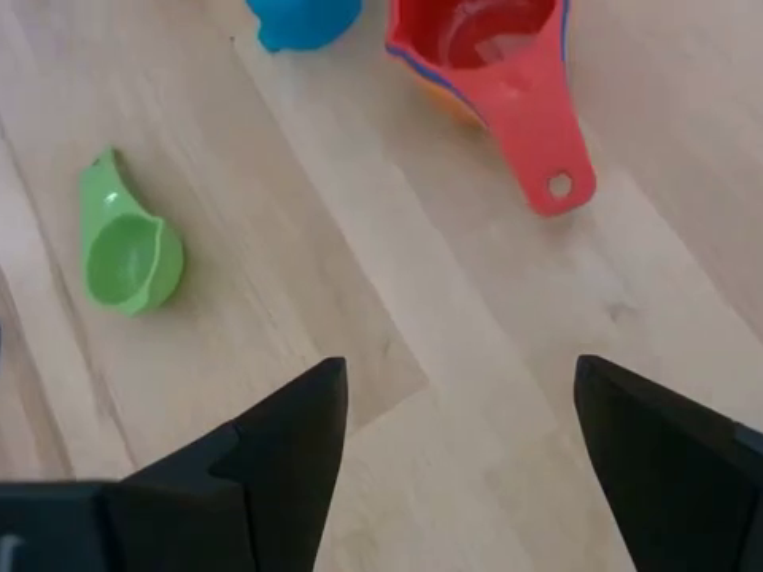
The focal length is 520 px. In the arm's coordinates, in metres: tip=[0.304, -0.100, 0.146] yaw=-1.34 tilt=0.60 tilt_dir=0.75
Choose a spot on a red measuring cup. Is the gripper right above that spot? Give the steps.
Red measuring cup: pixel (479, 46)
Going straight down, the gripper lands at: (531, 374)
Error right in the picture ≈ -0.019 m
Error up in the picture ≈ 0.172 m
Picture right, in the arm's axes = (cos(yaw), sin(yaw)) = (cos(-1.34), sin(-1.34)) = (0.229, -0.973)
Picture up, in the arm's axes = (-sin(yaw), cos(yaw)) = (0.973, 0.229)
Move = error right × picture right + error up × picture up = -0.019 × (0.229, -0.973) + 0.172 × (0.973, 0.229) = (0.163, 0.058) m
Target = tip + move = (0.304, -0.100) + (0.163, 0.058) = (0.467, -0.042) m
Distance to move = √(0.163² + 0.058²) = 0.173 m
Lined up (within 0.02 m)? 0.173 ≥ 0.02, so no
